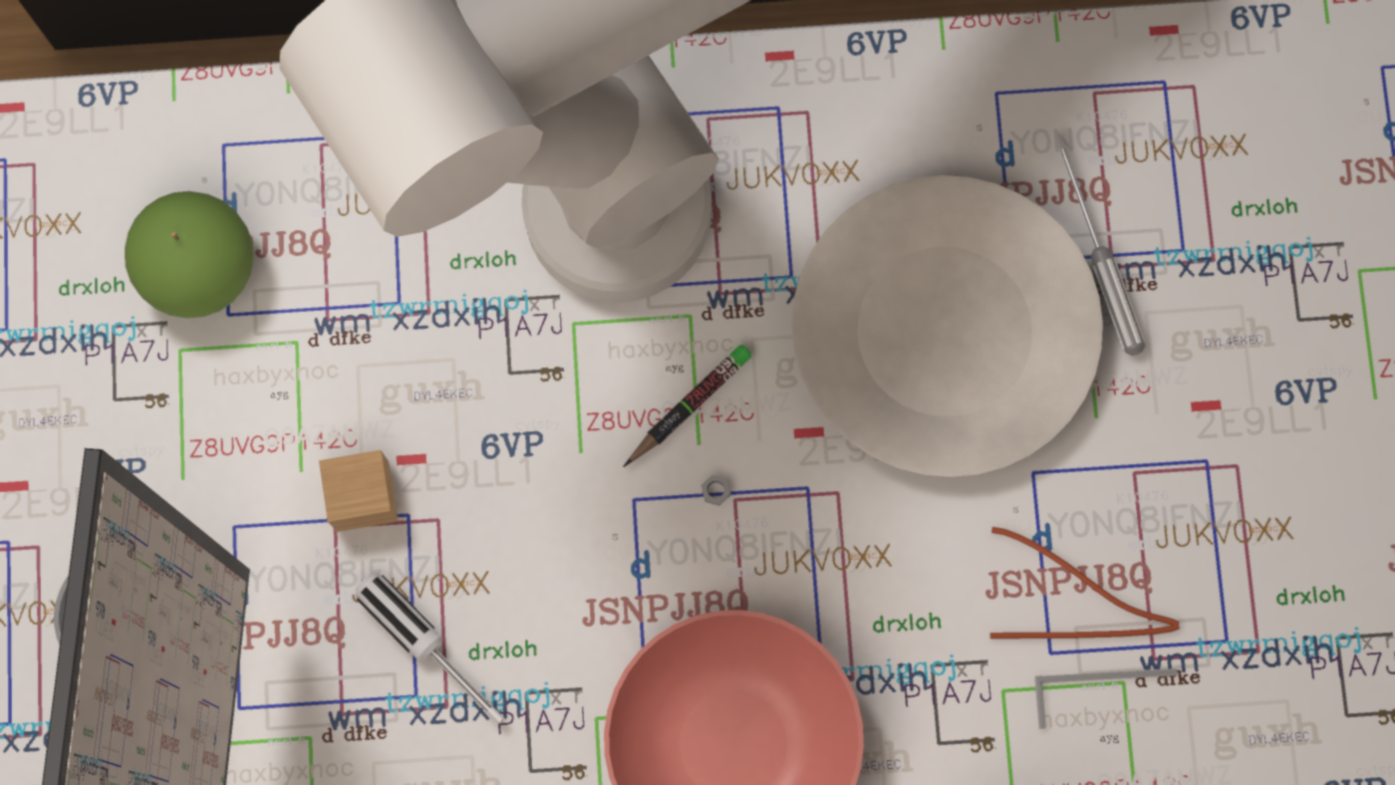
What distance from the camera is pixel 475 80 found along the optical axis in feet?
3.922

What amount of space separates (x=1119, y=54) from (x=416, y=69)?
0.597 metres

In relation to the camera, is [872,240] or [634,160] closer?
[634,160]

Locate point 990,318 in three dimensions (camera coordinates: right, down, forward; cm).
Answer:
(18.2, -4.6, 158.7)

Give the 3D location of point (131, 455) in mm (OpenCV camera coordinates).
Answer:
(-349, 39, 1579)

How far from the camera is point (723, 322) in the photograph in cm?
159.3

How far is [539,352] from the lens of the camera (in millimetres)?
1590

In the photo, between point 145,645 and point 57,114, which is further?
point 57,114

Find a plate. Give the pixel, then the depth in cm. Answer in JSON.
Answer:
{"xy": [947, 326], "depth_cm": 158.7}

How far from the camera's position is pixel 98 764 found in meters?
1.156

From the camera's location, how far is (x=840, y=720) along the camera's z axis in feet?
4.963

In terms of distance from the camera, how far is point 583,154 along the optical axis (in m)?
1.351

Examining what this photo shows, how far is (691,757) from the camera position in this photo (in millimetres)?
1531

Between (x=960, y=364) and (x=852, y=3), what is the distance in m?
0.922

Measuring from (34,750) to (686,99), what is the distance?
56.7cm

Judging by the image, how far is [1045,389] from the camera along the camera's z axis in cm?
156.9

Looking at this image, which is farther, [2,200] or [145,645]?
[2,200]

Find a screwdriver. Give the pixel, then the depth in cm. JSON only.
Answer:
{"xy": [1109, 279], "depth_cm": 158.2}

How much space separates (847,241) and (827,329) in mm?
56
